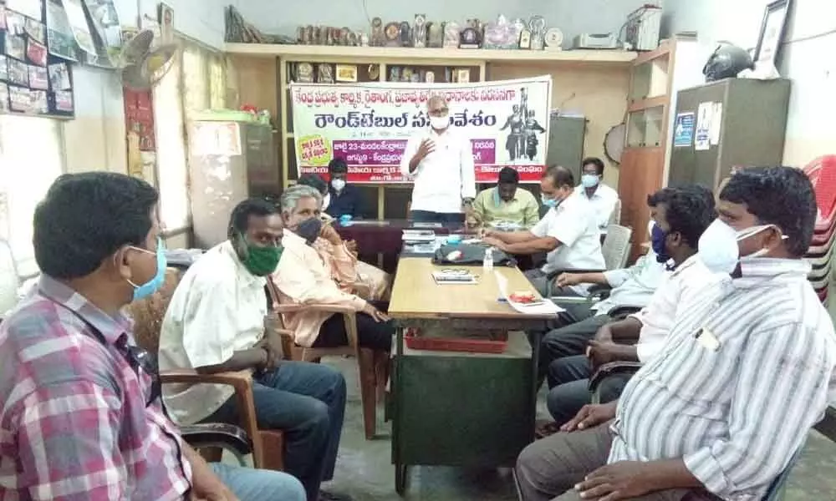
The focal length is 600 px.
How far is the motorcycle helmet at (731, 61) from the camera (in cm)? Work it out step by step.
Edge pixels: (704, 65), (753, 65)
Real size ≈ 34.3 cm
Size in pixels = 753 − 704 = 49 px
Distance from the camera = focal length × real size / size in pixels = 600 × 34.3 / 49 = 420.0 cm
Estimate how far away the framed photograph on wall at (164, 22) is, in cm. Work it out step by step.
Edge pixels: (165, 3), (166, 43)
Real size ≈ 26.9 cm
Size in pixels = √((166 − 165)² + (43 − 3)²) = 40 px
Distance from the camera = focal length × real size / size in pixels = 600 × 26.9 / 40 = 403.5 cm
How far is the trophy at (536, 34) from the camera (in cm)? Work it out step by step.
Edge pixels: (537, 15), (537, 49)
Real size ≈ 33.2 cm
Size in pixels = 49 − 15 = 34 px
Distance from the camera = focal length × real size / size in pixels = 600 × 33.2 / 34 = 585.9 cm
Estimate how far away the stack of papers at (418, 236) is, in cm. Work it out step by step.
Edge pixels: (401, 236), (435, 236)
Real size ≈ 23.4 cm
Size in pixels = 435 − 401 = 34 px
Distance from the camera = focal length × real size / size in pixels = 600 × 23.4 / 34 = 412.9 cm
